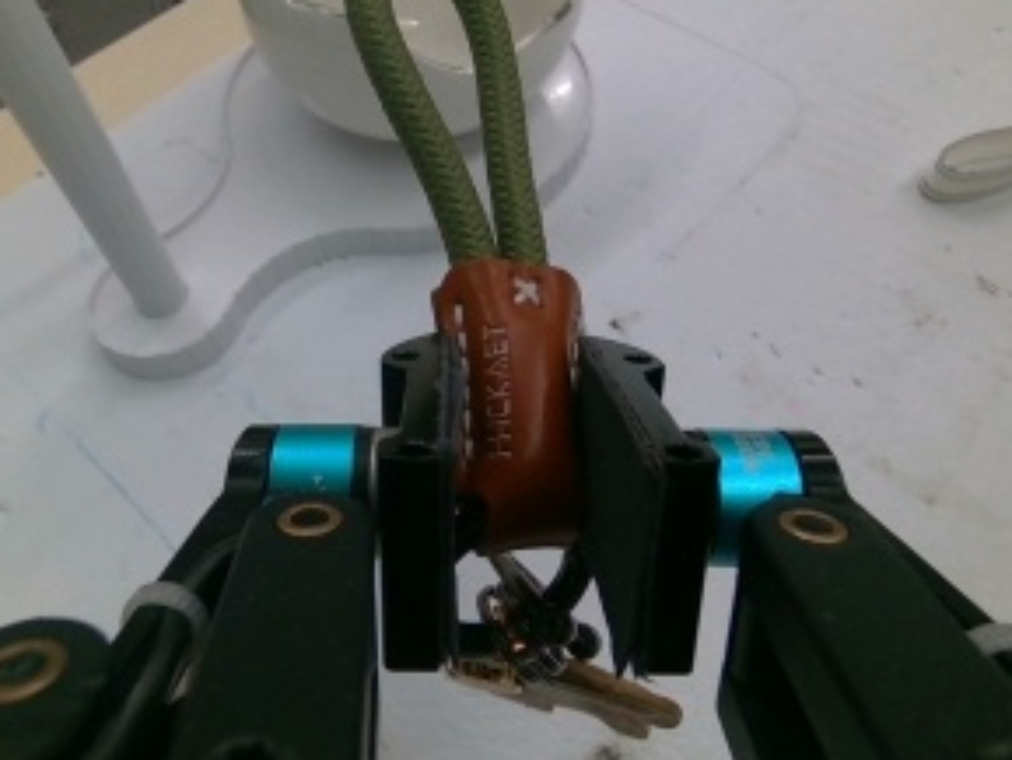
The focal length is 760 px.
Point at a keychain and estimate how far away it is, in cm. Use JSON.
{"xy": [989, 159], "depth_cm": 30.5}
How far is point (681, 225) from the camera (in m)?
0.317
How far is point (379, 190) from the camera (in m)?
0.316
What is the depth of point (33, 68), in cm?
19.5
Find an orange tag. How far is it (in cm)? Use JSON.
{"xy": [506, 302], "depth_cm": 9.4}
